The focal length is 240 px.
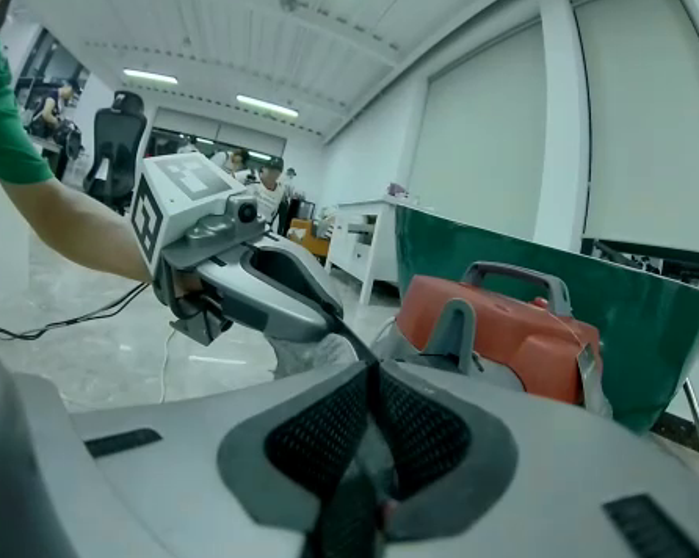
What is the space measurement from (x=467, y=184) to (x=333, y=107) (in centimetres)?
355.4

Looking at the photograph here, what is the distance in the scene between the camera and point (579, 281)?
0.378 meters

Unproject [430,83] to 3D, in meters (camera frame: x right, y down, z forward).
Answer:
(0.905, -2.283, 2.123)

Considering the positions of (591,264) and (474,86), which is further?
(474,86)

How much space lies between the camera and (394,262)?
1.719 m

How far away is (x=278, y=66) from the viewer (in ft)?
9.545

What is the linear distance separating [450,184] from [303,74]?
10.723ft

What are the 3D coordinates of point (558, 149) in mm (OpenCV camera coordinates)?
(1085, -656, 842)

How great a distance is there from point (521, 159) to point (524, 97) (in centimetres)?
50.8

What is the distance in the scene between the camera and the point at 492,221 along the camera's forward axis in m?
1.393

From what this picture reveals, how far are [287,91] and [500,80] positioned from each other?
3749 mm

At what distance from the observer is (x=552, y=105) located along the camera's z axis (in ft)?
2.730

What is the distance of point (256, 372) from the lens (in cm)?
69.4

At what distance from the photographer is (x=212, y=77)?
3.208 meters

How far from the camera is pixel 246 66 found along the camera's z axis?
2958mm

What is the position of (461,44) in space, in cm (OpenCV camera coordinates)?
(102.9, -224.3, 147.3)

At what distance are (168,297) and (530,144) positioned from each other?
1.824 meters

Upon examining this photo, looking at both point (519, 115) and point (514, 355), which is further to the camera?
point (519, 115)

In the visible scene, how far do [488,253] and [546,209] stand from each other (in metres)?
0.781

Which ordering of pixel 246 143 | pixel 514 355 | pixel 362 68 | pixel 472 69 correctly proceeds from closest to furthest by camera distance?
pixel 514 355, pixel 472 69, pixel 362 68, pixel 246 143

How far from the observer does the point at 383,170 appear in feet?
8.585

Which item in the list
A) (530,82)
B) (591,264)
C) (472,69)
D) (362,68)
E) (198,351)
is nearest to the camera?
(591,264)

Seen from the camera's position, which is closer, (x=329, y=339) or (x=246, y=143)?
(x=329, y=339)
